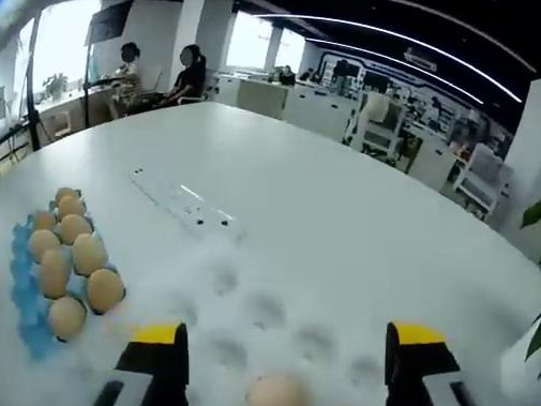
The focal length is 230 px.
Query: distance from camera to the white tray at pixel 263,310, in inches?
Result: It's about 6.9 in away.
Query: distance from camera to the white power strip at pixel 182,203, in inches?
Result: It's about 12.6 in away.
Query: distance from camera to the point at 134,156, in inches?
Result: It's about 16.9 in away.
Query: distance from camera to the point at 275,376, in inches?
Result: It's about 4.9 in away.
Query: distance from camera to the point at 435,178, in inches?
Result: It's about 72.4 in away.
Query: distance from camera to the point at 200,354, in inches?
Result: It's about 5.2 in away.
